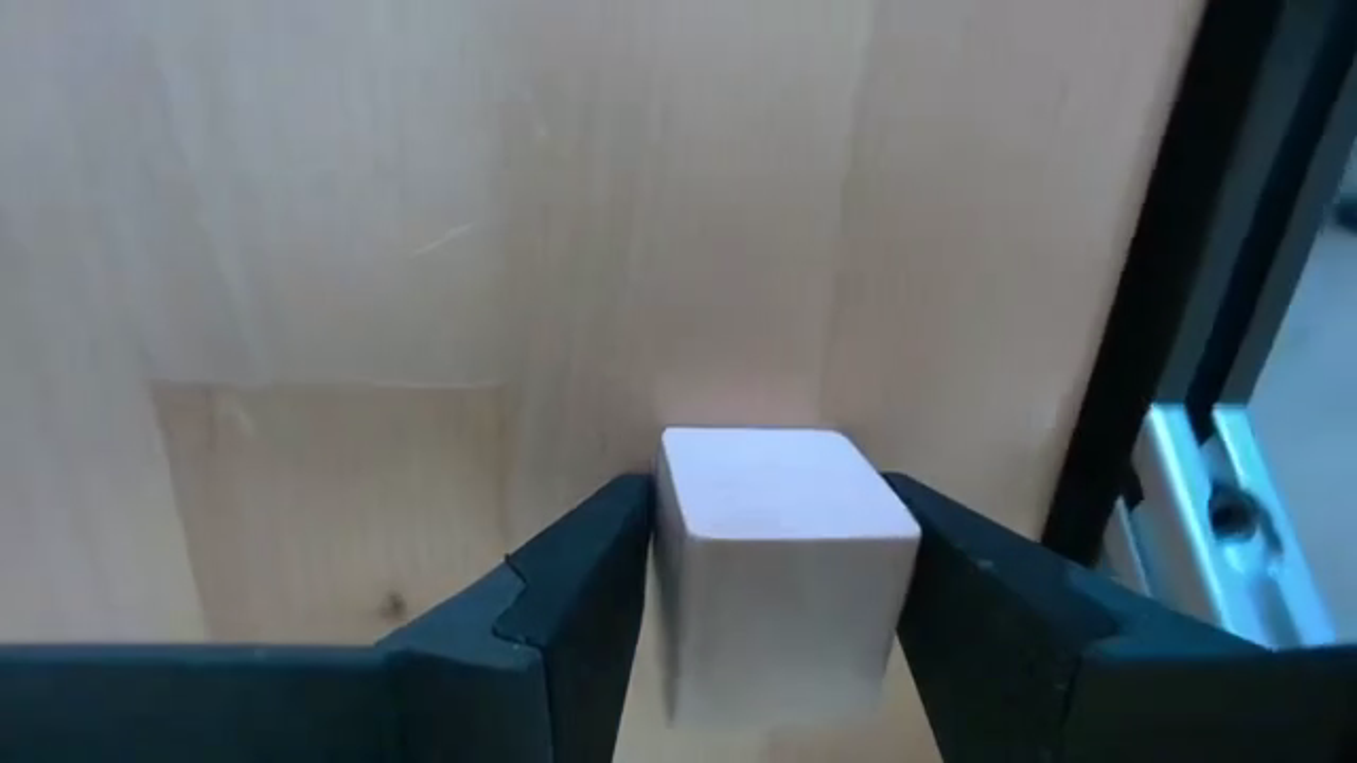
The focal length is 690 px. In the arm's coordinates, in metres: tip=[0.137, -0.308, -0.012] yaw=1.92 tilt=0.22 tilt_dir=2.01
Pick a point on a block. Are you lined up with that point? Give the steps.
Block: at (785, 528)
Going straight down, the gripper lands at: (747, 507)
Error right in the image ~ -0.003 m
Error up in the image ~ 0.011 m (measured parallel to the ground, though from here the point appears below the landing spot)
Image right, in the arm's axes = (cos(yaw), sin(yaw)) = (cos(1.92), sin(1.92)) = (-0.342, 0.940)
Image up, in the arm's axes = (-sin(yaw), cos(yaw)) = (-0.940, -0.342)
Move = error right * image right + error up * image up = -0.003 * (-0.342, 0.940) + 0.011 * (-0.940, -0.342) = (-0.009, -0.007) m
New position = tip + move = (0.137, -0.308) + (-0.009, -0.007) = (0.128, -0.315) m
Distance to move = sqrt((-0.009)**2 + (-0.007)**2) = 0.011 m
Lined up (within 0.02 m)? 0.011 < 0.02, so yes
